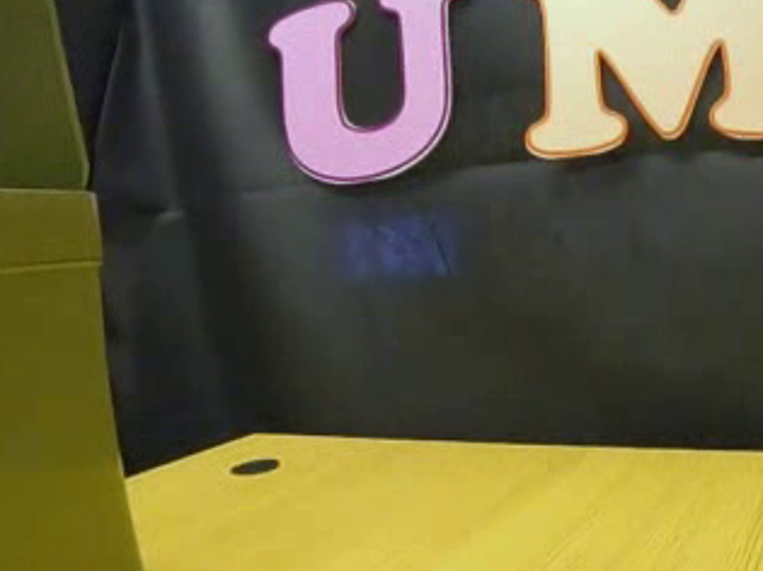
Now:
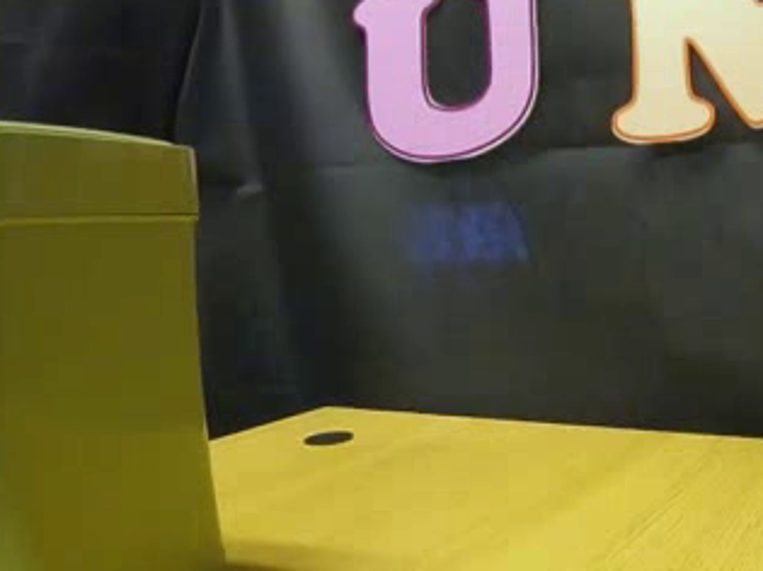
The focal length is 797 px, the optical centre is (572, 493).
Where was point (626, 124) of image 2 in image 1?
[539, 140]
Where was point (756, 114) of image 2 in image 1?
[669, 125]
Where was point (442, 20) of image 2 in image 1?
[356, 40]
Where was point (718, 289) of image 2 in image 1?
[634, 301]
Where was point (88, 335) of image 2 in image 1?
[5, 382]
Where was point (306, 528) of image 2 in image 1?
[230, 561]
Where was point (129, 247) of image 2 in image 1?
[41, 293]
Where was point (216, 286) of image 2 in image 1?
[142, 313]
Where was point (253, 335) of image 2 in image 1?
[178, 364]
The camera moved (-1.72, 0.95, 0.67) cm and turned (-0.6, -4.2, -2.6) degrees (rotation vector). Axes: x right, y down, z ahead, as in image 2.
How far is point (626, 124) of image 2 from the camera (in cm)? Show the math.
Same point in image 1: (539, 140)
Lens distortion: too large to triangulate
Depth ≈ 79.9 cm
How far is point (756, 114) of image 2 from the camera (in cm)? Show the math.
Same point in image 1: (669, 125)
Lens distortion: too large to triangulate
Depth ≈ 73.5 cm
